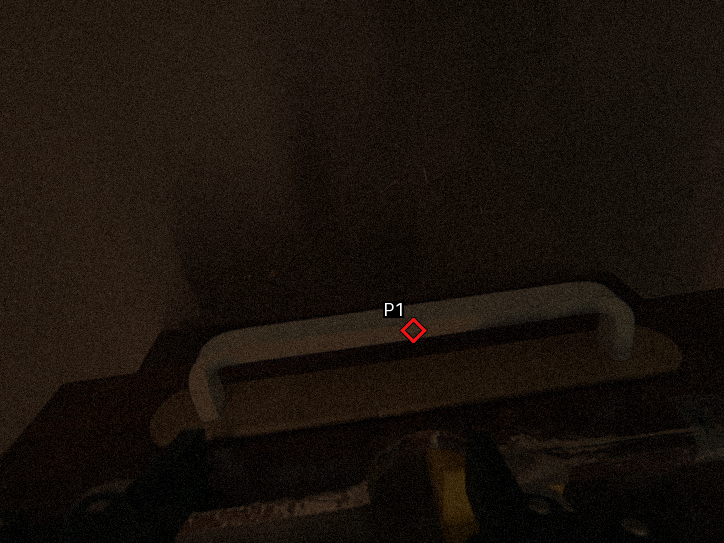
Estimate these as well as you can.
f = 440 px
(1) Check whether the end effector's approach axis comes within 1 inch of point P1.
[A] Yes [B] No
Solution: [B] No
